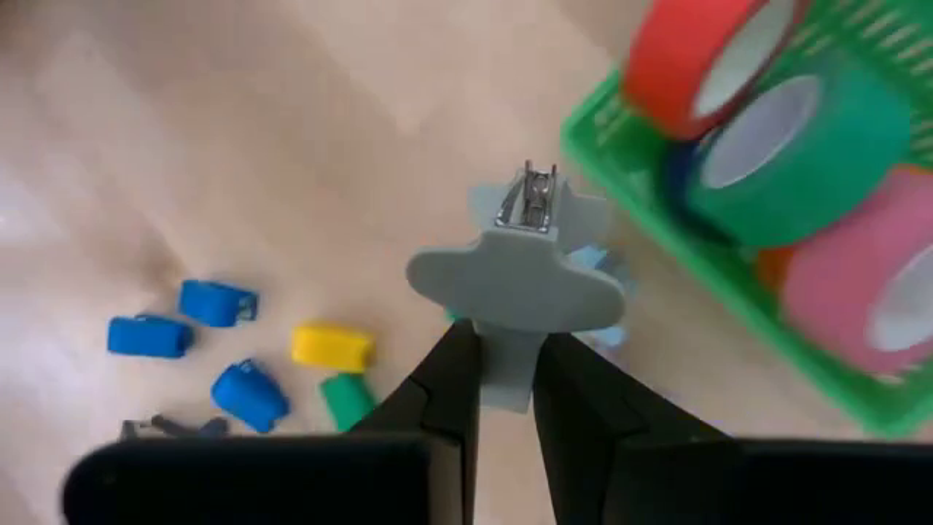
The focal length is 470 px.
Question: Could you tell me the side and height adjustment to line the gripper up with the small green basket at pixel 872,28, in centimetres? Return JSON. Count right and down as positive.
Answer: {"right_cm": 13, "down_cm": -8}

Question: Tell me the distance between the camera and the small green basket. (Unit: centimetres) Return JSON.
Answer: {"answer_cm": 17}

Question: What's the along-axis gap between the gripper tips and the blue stapler at pixel 215,304, in centimetres? Return JSON.
Answer: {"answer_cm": 12}

Question: left or right to line up w/ the blue stapler at pixel 215,304? Return JSON.
Answer: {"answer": "left"}

